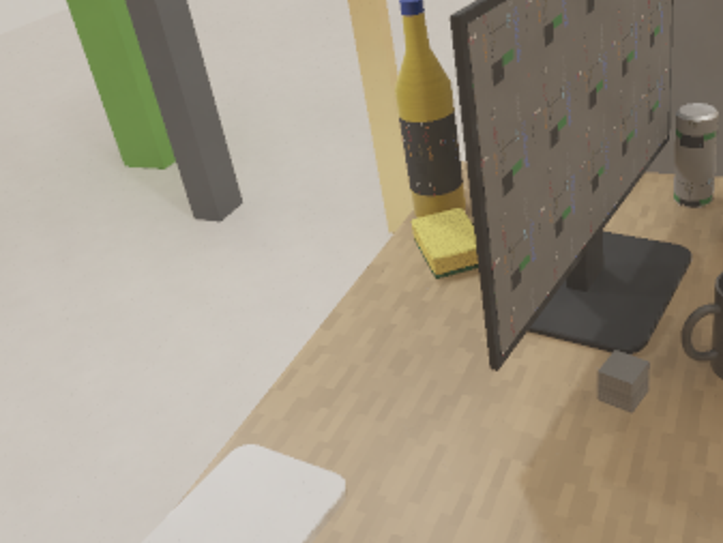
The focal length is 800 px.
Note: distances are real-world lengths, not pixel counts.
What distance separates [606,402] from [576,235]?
17.3 centimetres

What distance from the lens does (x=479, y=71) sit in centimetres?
58.1

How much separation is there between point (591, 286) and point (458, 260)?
0.170 m

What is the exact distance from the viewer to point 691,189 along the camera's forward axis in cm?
101.2

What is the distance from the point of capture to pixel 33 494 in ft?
6.009

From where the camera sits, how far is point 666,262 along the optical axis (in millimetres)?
920

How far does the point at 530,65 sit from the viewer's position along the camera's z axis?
64.8cm

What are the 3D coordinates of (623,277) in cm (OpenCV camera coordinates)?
(30.8, 0.8, 91.1)

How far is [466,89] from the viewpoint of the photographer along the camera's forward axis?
22.53 inches

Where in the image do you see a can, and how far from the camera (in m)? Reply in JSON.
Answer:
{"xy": [696, 155], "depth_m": 0.984}

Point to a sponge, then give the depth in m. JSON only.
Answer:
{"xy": [447, 243], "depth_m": 1.005}

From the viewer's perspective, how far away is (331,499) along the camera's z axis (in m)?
0.512

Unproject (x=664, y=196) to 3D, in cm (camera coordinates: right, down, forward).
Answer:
(42.3, -10.5, 107.0)

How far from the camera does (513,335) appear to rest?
726 mm
